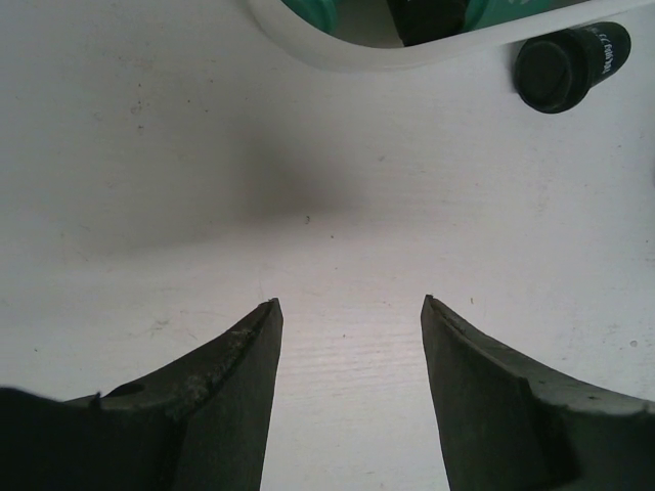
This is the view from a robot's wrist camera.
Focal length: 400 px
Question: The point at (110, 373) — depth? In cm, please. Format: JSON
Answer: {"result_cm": 18.5}

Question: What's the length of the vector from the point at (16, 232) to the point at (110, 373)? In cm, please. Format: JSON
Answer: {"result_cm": 7.4}

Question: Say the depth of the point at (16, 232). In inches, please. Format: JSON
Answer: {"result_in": 6.5}

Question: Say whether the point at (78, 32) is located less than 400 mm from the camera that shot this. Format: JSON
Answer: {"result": true}

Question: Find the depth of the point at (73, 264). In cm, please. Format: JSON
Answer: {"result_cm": 17.2}

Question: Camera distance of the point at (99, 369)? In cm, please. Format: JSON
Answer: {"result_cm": 18.4}

